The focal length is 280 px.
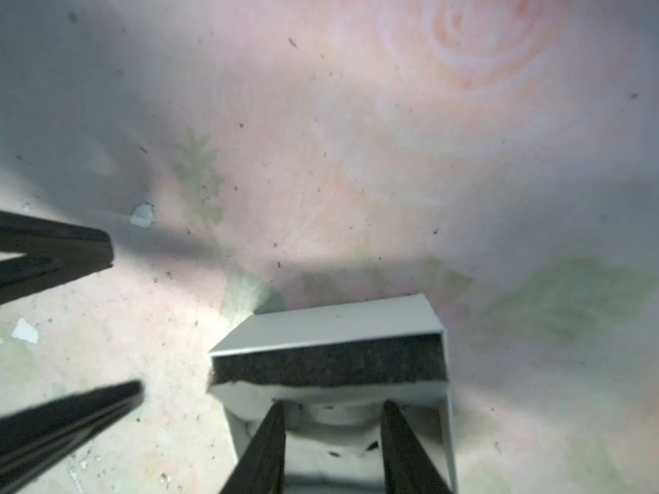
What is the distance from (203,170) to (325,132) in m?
0.05

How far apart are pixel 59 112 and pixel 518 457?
9.16 inches

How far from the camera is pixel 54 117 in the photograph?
0.390ft

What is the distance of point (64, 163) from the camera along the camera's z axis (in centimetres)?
12.2

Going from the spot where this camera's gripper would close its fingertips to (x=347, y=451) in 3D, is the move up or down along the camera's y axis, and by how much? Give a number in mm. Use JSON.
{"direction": "down", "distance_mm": 19}

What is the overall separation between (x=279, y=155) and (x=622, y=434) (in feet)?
0.53

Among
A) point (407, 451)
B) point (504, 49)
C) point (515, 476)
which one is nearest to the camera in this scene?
point (407, 451)

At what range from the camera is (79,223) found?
12.5 cm

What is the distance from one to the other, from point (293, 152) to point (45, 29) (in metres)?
0.11

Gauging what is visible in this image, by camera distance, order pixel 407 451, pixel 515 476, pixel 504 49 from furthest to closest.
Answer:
1. pixel 515 476
2. pixel 504 49
3. pixel 407 451

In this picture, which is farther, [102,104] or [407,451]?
[102,104]

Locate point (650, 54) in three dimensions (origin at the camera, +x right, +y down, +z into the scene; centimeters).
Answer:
(9.6, -5.4, 8.6)

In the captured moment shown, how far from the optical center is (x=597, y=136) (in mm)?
91

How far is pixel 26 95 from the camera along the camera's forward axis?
11.9 centimetres

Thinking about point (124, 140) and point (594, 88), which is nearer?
point (594, 88)

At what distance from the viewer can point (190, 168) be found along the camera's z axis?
0.371 ft

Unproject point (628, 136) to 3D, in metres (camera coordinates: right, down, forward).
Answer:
(0.094, -0.032, 0.089)

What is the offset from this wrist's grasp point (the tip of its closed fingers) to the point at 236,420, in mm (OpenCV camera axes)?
(-32, 3, 2)

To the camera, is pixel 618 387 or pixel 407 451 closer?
pixel 407 451

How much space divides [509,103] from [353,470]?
136 millimetres

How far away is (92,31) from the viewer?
0.11m

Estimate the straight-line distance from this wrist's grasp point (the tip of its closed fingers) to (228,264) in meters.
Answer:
0.07

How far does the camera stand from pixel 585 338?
0.328ft

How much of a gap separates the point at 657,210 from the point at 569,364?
0.06m

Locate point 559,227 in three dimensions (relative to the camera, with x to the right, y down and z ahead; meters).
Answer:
(0.078, -0.006, 0.096)

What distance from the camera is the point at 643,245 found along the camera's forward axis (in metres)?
0.09

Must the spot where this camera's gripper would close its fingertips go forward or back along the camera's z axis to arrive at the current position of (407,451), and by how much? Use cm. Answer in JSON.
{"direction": "back", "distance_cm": 2.4}
